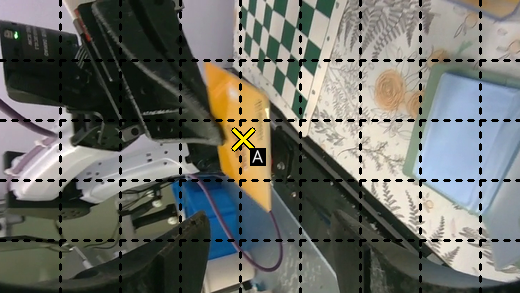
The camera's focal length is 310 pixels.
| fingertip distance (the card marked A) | 5 cm |
